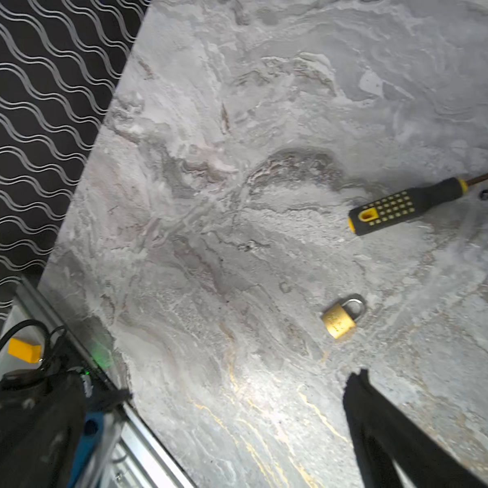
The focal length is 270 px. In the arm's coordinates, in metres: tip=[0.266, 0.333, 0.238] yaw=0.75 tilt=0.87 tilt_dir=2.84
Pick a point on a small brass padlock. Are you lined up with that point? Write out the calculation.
Small brass padlock: at (341, 317)
Where the gripper would land if lowered straight down: (323, 338)
Gap right in the picture ≈ 0.020 m
Gap up in the picture ≈ 0.021 m
Picture right, in the arm's axes = (cos(yaw), sin(yaw)) = (cos(0.75), sin(0.75)) = (0.732, 0.682)
Picture up, in the arm's axes = (-sin(yaw), cos(yaw)) = (-0.682, 0.732)
Move = gap right × picture right + gap up × picture up = 0.020 × (0.732, 0.682) + 0.021 × (-0.682, 0.732) = (0.000, 0.029) m
Target = tip + move = (0.266, 0.333) + (0.000, 0.029) = (0.266, 0.362) m
Length of the move = √(0.000² + 0.029²) = 0.029 m
Lined up (within 0.02 m)? 0.029 ≥ 0.02, so no
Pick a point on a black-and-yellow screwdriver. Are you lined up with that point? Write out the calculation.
Black-and-yellow screwdriver: at (405, 205)
Where the gripper would land if lowered straight down: (323, 338)
Gap right in the picture ≈ 0.087 m
Gap up in the picture ≈ 0.112 m
Picture right, in the arm's axes = (cos(yaw), sin(yaw)) = (cos(0.75), sin(0.75)) = (0.732, 0.682)
Picture up, in the arm's axes = (-sin(yaw), cos(yaw)) = (-0.682, 0.732)
Move = gap right × picture right + gap up × picture up = 0.087 × (0.732, 0.682) + 0.112 × (-0.682, 0.732) = (-0.013, 0.141) m
Target = tip + move = (0.266, 0.333) + (-0.013, 0.141) = (0.253, 0.474) m
Length of the move = √((-0.013)² + 0.141²) = 0.142 m
Lined up (within 0.02 m)? 0.142 ≥ 0.02, so no
